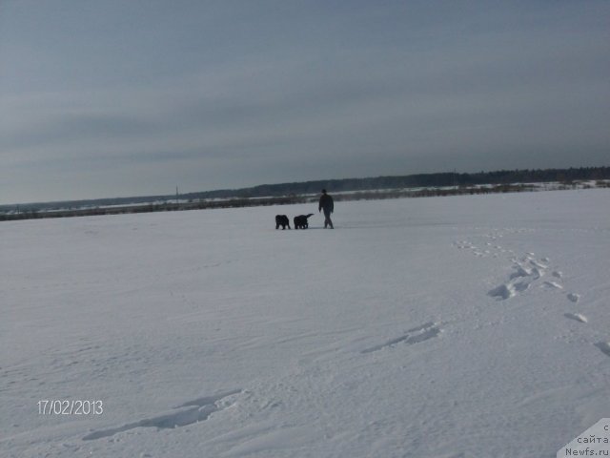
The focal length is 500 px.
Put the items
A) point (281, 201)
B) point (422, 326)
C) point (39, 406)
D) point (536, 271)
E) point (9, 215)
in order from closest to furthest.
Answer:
point (39, 406)
point (422, 326)
point (536, 271)
point (281, 201)
point (9, 215)

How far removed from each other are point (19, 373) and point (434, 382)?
13.3ft

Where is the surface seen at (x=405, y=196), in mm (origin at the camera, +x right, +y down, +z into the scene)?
(11407, -3730, 57281)

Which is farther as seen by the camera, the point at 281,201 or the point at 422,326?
the point at 281,201

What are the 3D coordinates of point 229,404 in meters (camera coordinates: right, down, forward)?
(-0.64, 1.47, 4.24)

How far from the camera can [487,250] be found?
1266 centimetres

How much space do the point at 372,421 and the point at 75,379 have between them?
2.92 m

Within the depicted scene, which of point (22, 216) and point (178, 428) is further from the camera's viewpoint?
point (22, 216)

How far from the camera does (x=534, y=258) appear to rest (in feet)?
36.3

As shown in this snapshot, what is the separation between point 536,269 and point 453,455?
7.28 m

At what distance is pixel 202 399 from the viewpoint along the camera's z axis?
4.36 m

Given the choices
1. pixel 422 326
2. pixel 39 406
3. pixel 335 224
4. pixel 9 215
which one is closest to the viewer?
pixel 39 406

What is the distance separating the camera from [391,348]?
549 cm

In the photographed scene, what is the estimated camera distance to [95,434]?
3787 mm

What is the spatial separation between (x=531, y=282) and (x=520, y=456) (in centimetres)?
578

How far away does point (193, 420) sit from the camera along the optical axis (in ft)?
13.1

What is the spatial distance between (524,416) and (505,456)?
0.63 meters

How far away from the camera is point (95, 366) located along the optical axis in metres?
5.21

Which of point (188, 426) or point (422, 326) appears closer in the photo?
point (188, 426)

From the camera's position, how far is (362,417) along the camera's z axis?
3.91 m

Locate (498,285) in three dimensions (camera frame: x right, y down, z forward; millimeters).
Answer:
(3210, 943, 8398)

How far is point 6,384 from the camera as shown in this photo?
189 inches

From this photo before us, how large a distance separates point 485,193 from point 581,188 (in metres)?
9.05
